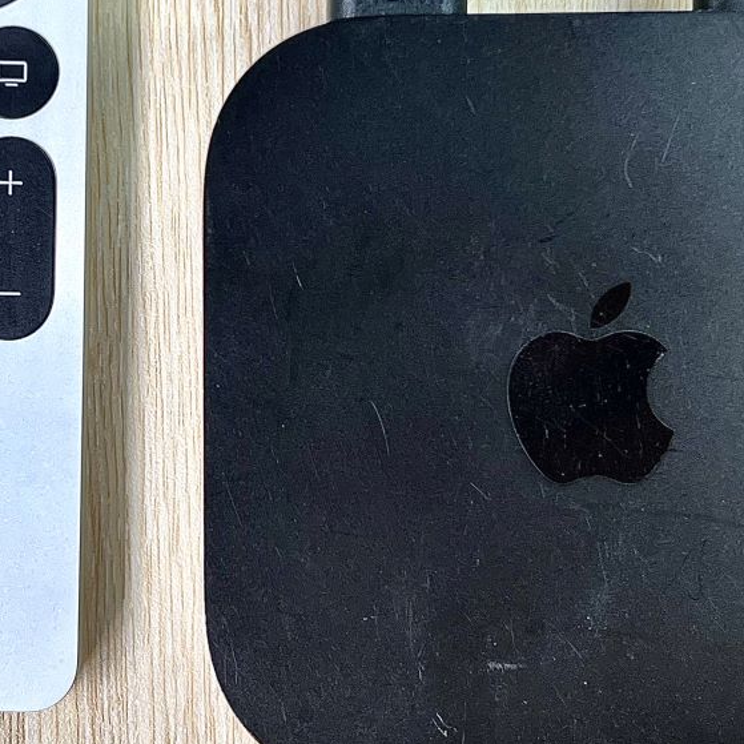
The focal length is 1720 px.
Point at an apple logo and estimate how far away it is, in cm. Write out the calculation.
Pixel: (590, 401)
Edges: (586, 475), (608, 289)
Apparent span = √((608 − 586)² + (475 − 289)²) = 187 px
Physical span ≈ 2.3 cm
Distance = focal length × physical span ÷ apparent span = 1720 × 2.3 ÷ 187 = 21.2 cm
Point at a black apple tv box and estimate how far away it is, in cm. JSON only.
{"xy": [594, 402], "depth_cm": 20.7}
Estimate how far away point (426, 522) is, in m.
0.209
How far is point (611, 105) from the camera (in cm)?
20.8
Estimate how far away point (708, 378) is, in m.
0.207
